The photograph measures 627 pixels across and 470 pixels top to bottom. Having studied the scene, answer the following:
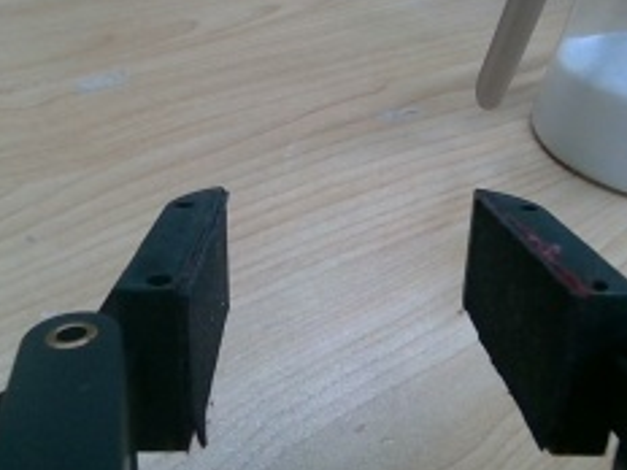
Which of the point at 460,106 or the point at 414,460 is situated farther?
the point at 460,106

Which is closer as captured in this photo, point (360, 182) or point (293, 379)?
point (293, 379)

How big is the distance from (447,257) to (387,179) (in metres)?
0.040

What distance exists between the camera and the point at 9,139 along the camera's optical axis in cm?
20.8

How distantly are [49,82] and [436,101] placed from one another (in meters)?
0.164

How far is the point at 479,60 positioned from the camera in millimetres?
286

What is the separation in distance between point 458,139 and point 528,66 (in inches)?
3.31

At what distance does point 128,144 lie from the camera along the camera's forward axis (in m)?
0.212

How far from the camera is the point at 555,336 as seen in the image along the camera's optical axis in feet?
0.249

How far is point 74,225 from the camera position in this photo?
18.1 centimetres

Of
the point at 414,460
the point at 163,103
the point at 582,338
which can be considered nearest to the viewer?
the point at 582,338

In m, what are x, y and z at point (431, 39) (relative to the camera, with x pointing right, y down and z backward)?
(0.061, -0.101, -0.300)

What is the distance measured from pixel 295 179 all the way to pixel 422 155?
5.3 centimetres

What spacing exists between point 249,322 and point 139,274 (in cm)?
8.9

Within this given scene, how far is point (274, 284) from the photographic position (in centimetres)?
17.2

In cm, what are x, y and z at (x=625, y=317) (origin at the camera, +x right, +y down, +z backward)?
(3.7, 1.0, -7.2)

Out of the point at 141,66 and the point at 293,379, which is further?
the point at 141,66

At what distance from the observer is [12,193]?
18.8cm

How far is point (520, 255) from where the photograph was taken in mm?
85

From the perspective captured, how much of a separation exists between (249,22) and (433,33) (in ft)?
0.315

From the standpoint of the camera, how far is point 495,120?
0.814ft

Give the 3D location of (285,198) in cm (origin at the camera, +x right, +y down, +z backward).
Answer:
(-1.0, -1.3, -20.0)

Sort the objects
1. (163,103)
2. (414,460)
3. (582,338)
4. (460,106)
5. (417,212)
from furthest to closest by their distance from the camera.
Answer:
1. (460,106)
2. (163,103)
3. (417,212)
4. (414,460)
5. (582,338)
